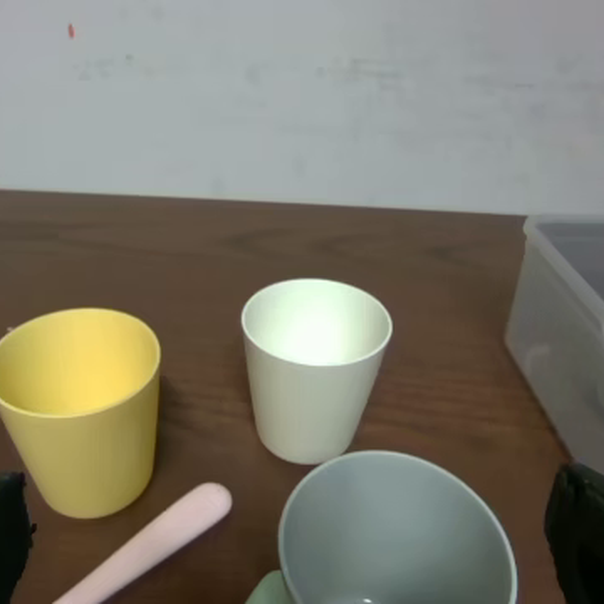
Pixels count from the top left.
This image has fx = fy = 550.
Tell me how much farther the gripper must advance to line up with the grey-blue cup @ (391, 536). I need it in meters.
Something like 0.085m.
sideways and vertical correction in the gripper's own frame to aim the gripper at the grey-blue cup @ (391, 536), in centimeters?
Shift 4.7cm right and 10.9cm down.
